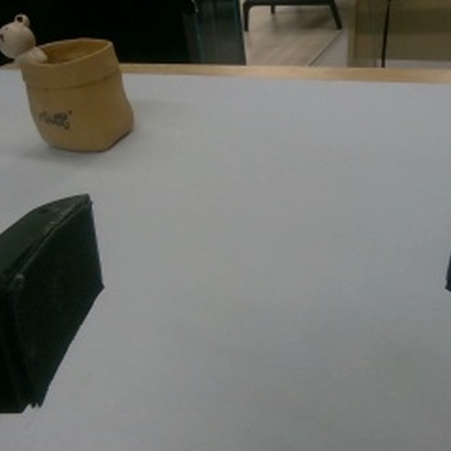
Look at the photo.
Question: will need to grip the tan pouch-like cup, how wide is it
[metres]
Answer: 0.078 meters

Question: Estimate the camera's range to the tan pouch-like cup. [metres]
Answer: 0.329 meters

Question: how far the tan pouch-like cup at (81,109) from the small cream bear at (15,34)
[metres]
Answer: 0.071 meters

